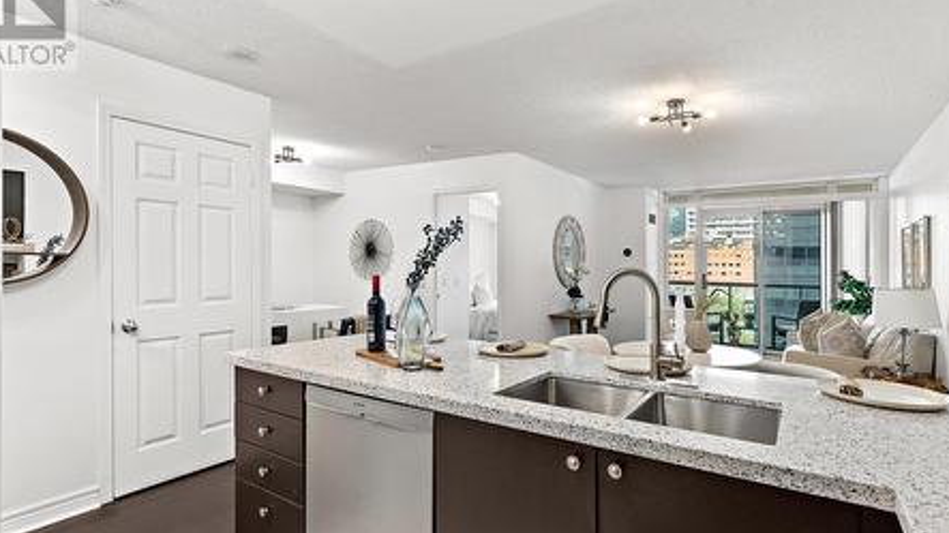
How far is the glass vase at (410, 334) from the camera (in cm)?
180.8
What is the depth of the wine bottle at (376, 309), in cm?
201.8
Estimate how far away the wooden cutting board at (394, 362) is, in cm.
189.4
